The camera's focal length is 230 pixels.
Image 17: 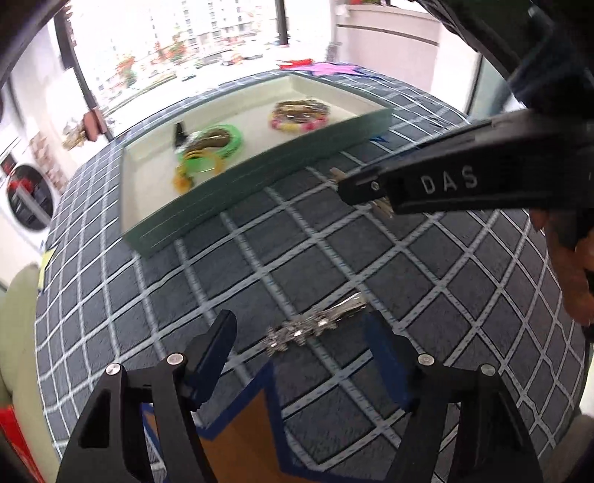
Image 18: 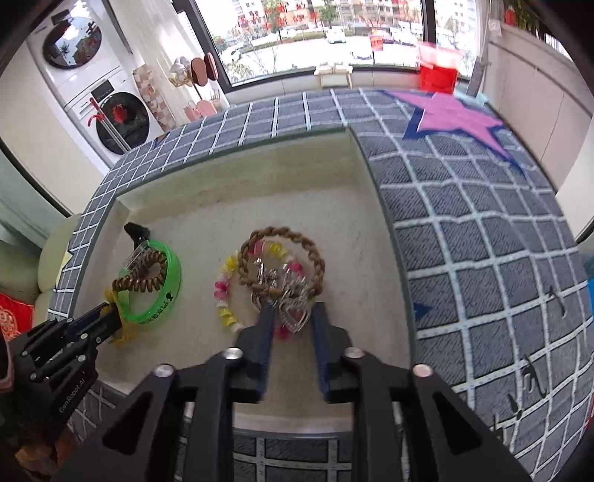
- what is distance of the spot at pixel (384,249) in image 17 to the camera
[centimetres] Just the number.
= 14.7
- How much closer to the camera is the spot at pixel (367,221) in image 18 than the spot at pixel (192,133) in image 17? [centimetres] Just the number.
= 10.2
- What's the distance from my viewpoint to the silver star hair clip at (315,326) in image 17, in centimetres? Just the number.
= 12.0
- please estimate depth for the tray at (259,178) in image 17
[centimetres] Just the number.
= 17.4
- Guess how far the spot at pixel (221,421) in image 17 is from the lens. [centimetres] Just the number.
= 9.7
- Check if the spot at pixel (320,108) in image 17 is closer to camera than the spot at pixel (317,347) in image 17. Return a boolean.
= false
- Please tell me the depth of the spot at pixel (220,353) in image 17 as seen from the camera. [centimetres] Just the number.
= 8.4
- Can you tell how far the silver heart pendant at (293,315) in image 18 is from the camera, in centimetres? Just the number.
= 12.7
